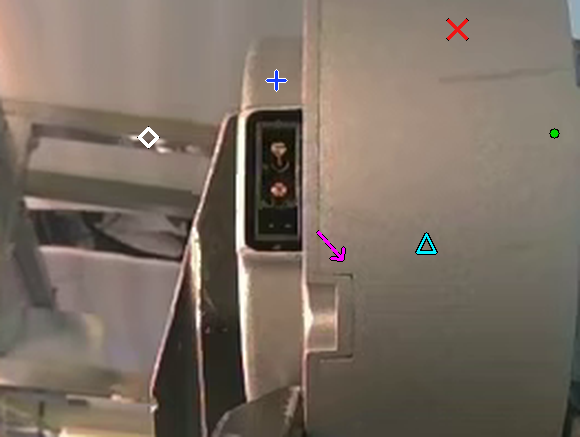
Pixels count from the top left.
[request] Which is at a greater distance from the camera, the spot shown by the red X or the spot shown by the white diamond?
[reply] the spot shown by the white diamond
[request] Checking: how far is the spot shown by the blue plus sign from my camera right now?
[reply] The depth is 10.1 centimetres.
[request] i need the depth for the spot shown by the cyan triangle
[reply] 8.1 centimetres, roughly.
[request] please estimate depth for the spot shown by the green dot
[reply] Maybe 8.3 centimetres.
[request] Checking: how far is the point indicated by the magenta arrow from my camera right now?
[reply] That's 8.2 centimetres.
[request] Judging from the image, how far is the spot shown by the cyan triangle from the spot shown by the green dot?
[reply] It's about 1.6 centimetres.
